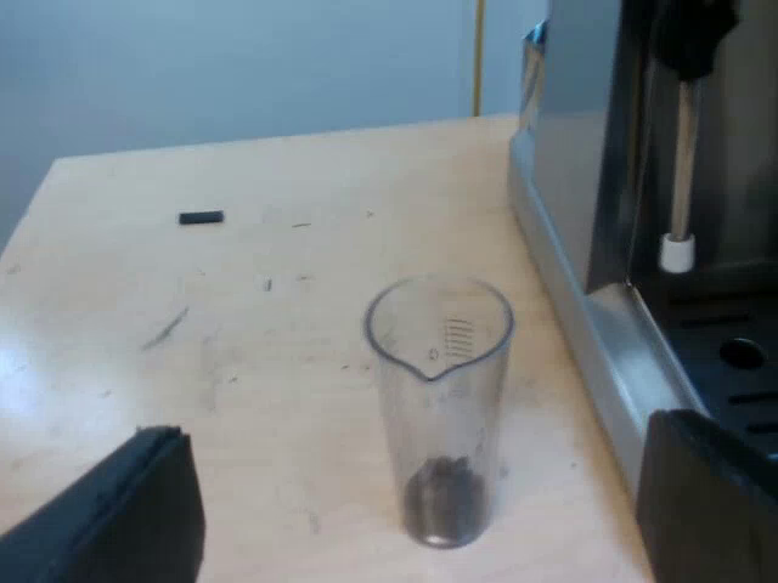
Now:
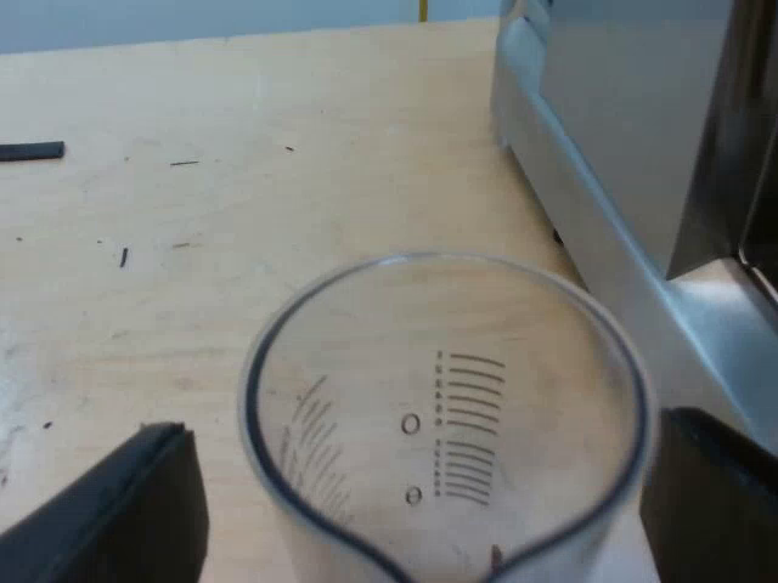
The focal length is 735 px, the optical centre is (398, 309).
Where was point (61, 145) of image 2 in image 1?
[221, 213]
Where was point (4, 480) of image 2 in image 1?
[213, 408]
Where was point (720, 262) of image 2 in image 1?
[614, 285]
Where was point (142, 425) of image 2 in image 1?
[286, 381]
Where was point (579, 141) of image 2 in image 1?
[548, 214]
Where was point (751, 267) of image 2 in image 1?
[633, 287]
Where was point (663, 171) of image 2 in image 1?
[581, 235]
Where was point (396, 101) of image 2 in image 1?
[444, 179]
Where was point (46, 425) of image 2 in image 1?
[232, 380]
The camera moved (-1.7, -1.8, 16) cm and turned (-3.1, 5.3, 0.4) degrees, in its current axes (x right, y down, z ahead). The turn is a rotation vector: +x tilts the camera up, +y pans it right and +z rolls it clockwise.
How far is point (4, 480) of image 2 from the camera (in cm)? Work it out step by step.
Match in image 1: (213, 408)
Lens distortion: small
Without the rotation = (213, 408) rotated by (3.1, -5.3, -0.4) degrees = (141, 372)
Parallax in x = 141 - 4 = 137 px
Pixels from centre = 141 - 398 = -257 px
Depth = (focal length * move right - pixels from centre * move ahead) / parallax = (735 * (-1.7) - (-257) * 16) / 137 = (-1249.5 - (-4112)) / 137 = 2862.5 / 137 = 20.9 cm
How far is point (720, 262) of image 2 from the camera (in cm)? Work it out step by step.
Match in image 1: (614, 285)
Lens distortion: small
Without the rotation = (614, 285) rotated by (3.1, -5.3, -0.4) degrees = (542, 245)
Parallax in x = 542 - 720 = -178 px
Pixels from centre = 542 - 398 = 144 px
Depth = (focal length * move right - pixels from centre * move ahead) / parallax = (735 * (-1.7) - 144 * 16) / (-178) = (-1249.5 - 2304) / (-178) = -3553.5 / (-178) = 20.0 cm
